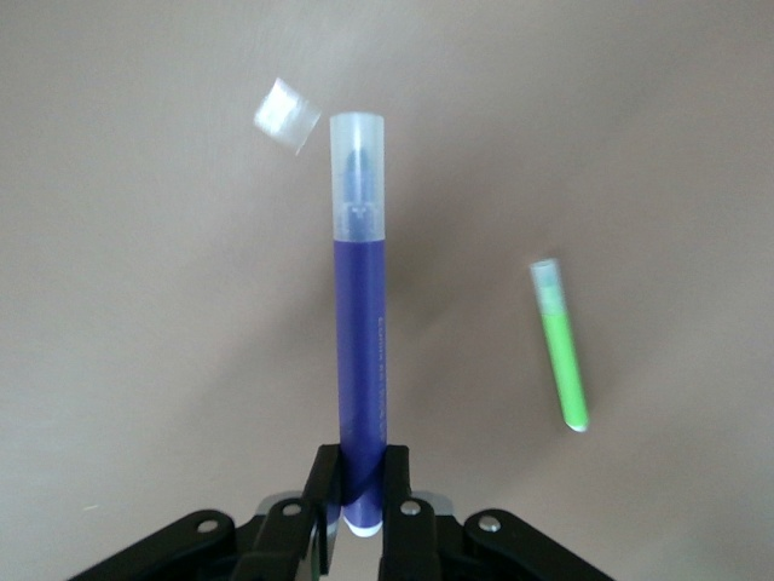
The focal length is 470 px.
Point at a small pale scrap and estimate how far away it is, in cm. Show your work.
Position in the image: (287, 115)
Opposite edges: (262, 100), (311, 131)
Size in the image = sqrt((311 - 262)^2 + (131 - 100)^2) = 58 px
Physical size ≈ 3.0 cm
Distance = focal length * physical size / size in the image = 470 * 3.0 / 58 = 24.3 cm
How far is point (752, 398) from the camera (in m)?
0.345
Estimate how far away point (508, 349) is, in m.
0.313
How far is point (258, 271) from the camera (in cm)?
28.0
